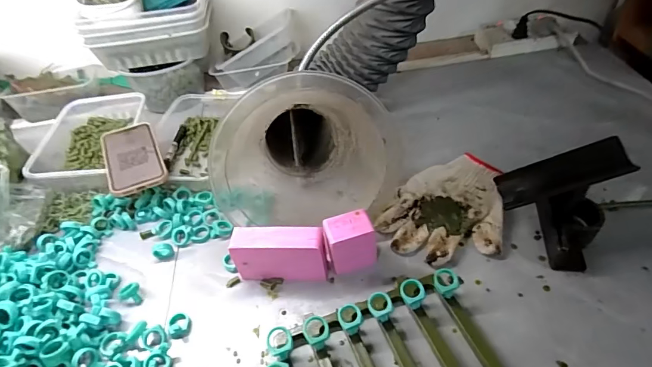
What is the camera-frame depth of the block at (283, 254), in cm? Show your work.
Edges: (229, 253), (325, 253)
Physical size across the line of sight ~ 11.5 cm
Apparent size = 325 - 229 = 96 px
Focal length ~ 410 px
Depth = focal length * physical size / apparent size = 410 * 11.5 / 96 = 49.1 cm
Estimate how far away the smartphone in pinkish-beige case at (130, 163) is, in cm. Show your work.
Edges: (121, 128), (139, 191)
Physical size across the line of sight ~ 10.1 cm
Apparent size = sqrt((139 - 121)**2 + (191 - 128)**2) = 66 px
Depth = focal length * physical size / apparent size = 410 * 10.1 / 66 = 62.7 cm
